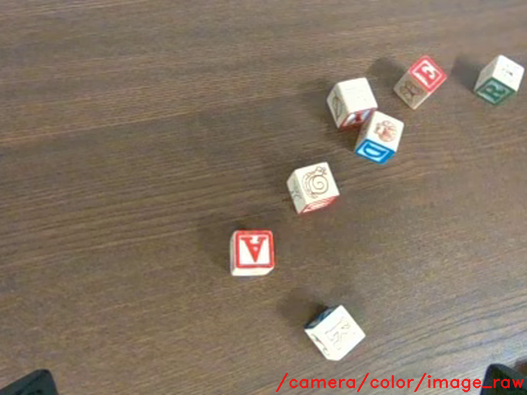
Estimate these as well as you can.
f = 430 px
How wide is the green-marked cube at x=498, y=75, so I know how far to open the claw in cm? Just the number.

4.0

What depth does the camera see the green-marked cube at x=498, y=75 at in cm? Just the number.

42.1

